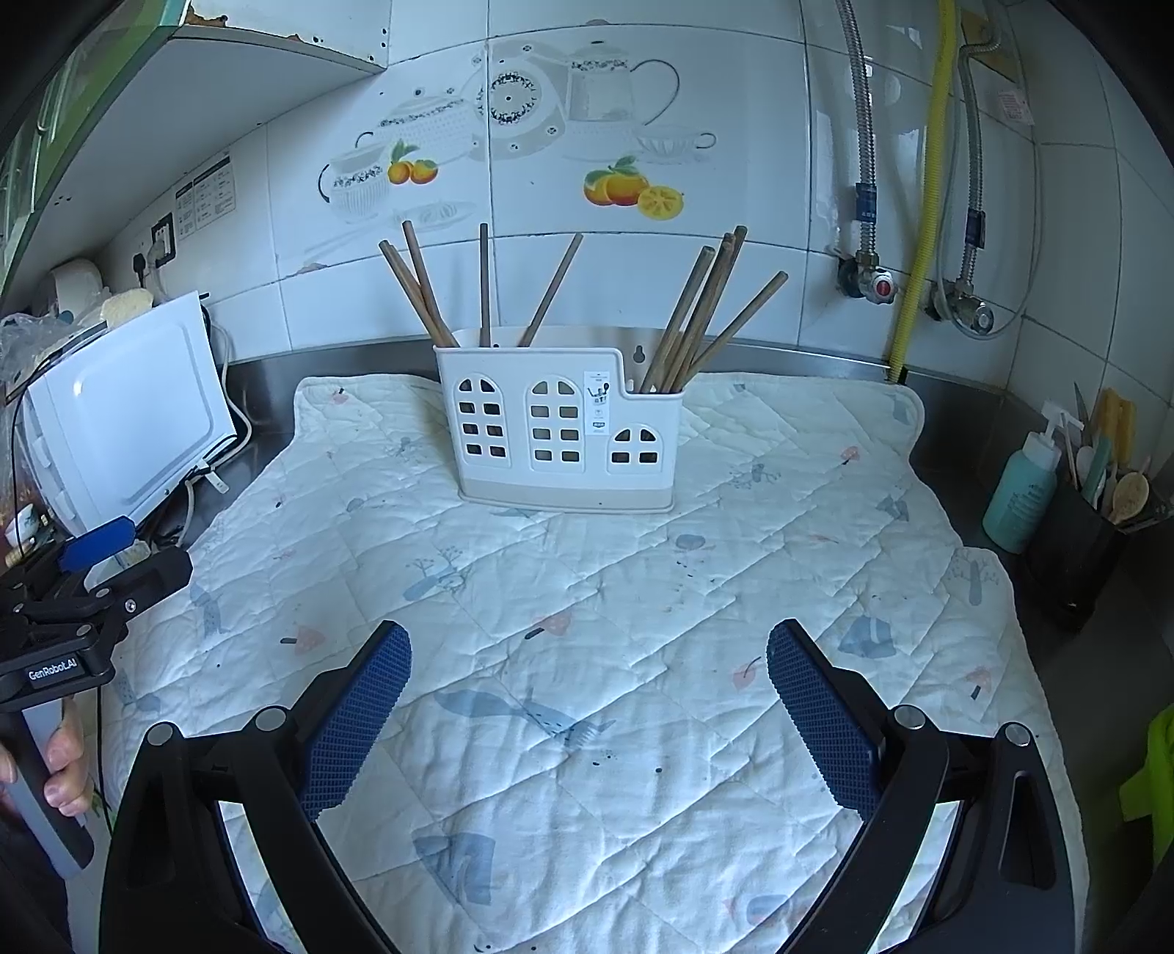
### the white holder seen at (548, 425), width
Around 19cm, I'd say.

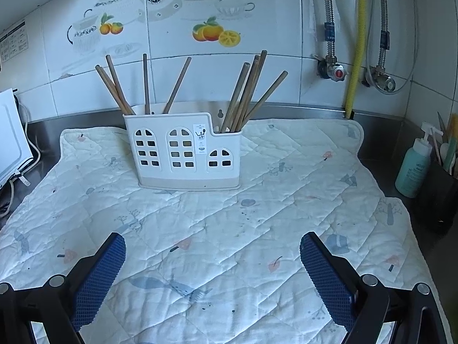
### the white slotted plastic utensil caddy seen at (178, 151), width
Around 19cm, I'd say.

